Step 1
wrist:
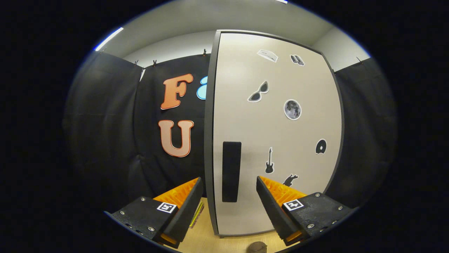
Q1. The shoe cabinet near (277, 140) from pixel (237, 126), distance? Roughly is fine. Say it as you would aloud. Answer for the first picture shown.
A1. three inches

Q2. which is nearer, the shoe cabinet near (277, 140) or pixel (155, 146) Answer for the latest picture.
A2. the shoe cabinet near (277, 140)

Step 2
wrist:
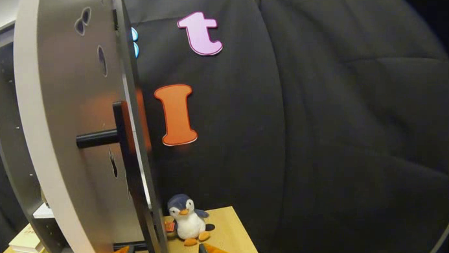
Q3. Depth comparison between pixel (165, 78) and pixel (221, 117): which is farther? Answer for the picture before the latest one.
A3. pixel (165, 78)

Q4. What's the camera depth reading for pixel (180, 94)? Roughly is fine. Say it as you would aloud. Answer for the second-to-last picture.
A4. thirty inches

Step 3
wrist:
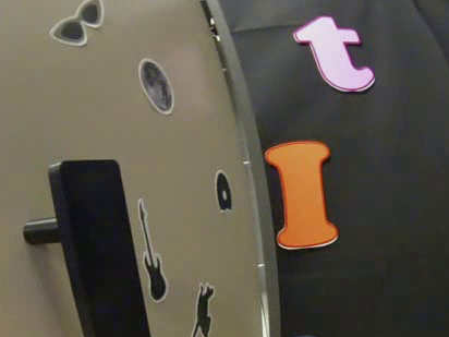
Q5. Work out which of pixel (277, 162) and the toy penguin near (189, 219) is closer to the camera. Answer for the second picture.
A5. the toy penguin near (189, 219)

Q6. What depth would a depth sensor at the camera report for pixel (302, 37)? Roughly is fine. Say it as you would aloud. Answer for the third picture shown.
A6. forty-four inches

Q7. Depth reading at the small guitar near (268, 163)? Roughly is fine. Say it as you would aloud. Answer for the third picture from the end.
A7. eight inches

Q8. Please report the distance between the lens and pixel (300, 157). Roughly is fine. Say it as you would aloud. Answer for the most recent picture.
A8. forty-three inches

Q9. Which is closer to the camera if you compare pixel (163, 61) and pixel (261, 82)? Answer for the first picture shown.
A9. pixel (261, 82)

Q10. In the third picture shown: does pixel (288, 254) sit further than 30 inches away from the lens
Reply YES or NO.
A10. YES

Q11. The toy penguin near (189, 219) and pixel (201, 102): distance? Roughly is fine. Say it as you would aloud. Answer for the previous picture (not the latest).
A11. twenty-seven inches

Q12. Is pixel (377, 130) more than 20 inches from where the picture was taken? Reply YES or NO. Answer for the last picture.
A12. YES

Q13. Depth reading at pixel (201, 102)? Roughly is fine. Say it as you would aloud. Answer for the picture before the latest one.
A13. forty-four inches

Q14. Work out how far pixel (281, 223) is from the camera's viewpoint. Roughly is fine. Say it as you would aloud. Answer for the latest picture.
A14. forty-three inches

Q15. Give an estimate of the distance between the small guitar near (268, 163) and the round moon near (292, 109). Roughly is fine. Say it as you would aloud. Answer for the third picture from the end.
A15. five inches

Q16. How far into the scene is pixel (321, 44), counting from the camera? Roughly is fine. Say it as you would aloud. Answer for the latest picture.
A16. forty-three inches

